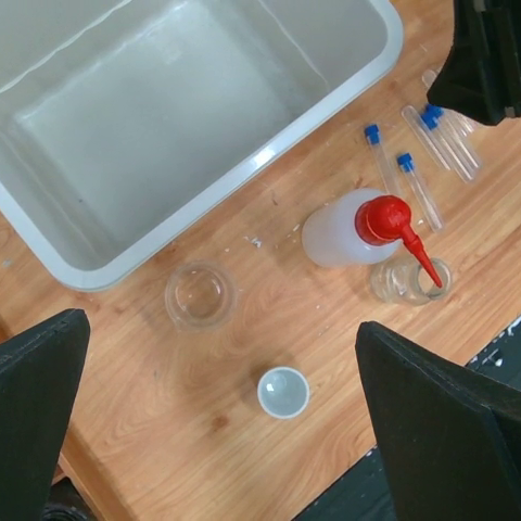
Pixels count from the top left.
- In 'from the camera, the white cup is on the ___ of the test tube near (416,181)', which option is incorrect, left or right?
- right
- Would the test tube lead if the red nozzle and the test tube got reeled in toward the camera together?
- no
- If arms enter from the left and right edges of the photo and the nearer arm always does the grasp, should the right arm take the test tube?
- yes
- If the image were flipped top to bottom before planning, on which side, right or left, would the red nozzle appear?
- right
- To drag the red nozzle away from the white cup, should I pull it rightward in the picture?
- yes
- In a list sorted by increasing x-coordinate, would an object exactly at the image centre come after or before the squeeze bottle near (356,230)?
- before
